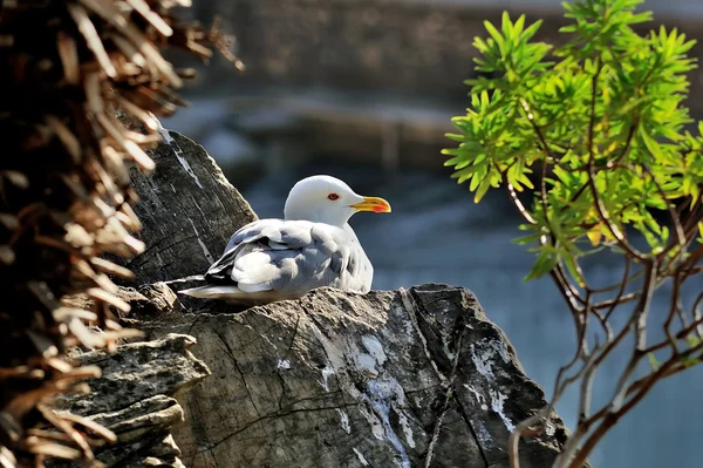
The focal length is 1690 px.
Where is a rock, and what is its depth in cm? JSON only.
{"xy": [183, 212], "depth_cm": 292.3}
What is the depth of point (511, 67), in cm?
235.7
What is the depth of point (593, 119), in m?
2.297
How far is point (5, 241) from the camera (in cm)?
202.2
